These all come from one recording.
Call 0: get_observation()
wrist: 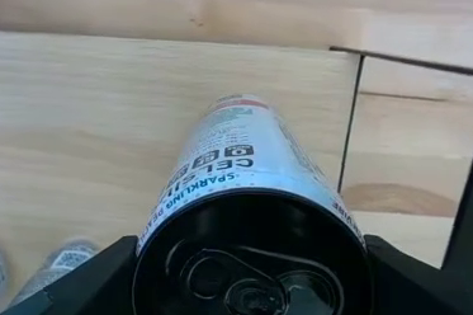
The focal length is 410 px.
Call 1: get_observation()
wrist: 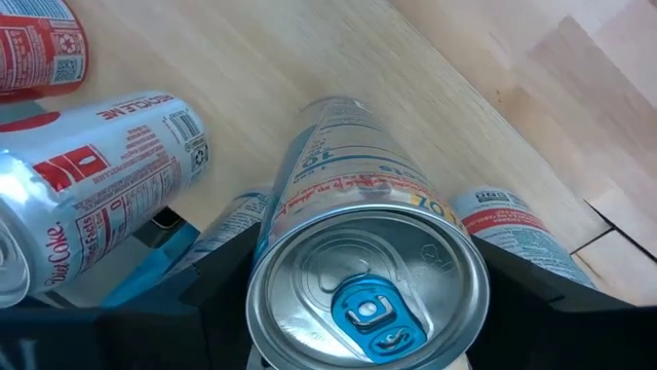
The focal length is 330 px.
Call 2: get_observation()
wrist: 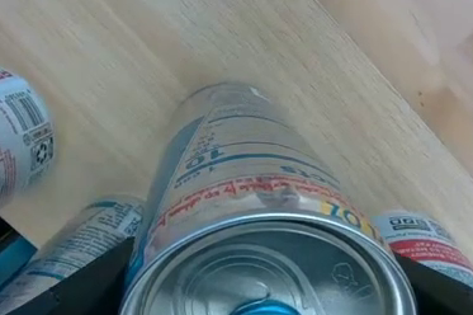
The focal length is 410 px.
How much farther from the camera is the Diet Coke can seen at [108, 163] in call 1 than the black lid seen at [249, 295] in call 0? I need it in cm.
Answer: 4.5cm.
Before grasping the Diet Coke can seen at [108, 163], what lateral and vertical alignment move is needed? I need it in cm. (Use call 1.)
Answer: 9.9cm to the left; 1.6cm up.
